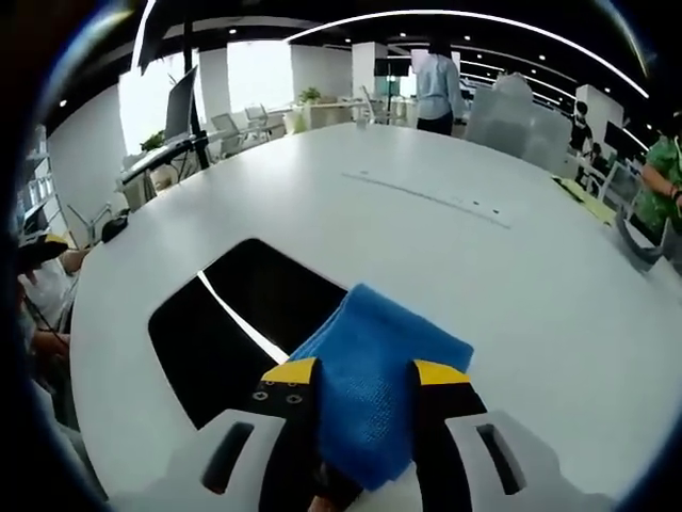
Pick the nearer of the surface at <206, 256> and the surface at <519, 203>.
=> the surface at <206, 256>
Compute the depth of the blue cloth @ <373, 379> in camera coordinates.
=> 101 millimeters
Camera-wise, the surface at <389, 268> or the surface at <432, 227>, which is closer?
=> the surface at <389, 268>
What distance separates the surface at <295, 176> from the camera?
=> 387 millimeters
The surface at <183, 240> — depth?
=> 253 millimeters
